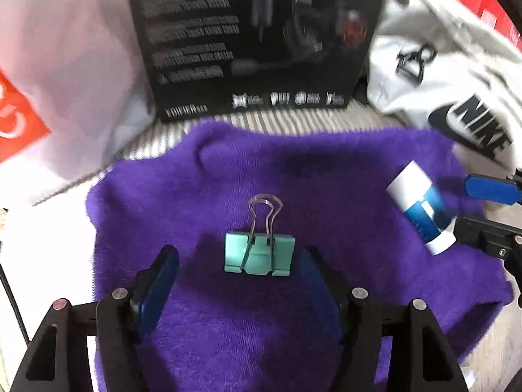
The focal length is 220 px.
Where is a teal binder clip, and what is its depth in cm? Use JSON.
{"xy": [253, 253], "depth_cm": 12.7}
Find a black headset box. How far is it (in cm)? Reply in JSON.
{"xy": [239, 26], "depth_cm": 13.5}
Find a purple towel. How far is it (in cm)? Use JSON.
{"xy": [234, 341], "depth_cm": 11.2}
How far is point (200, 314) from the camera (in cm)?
12.1
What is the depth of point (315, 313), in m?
0.120
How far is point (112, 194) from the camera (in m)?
0.132
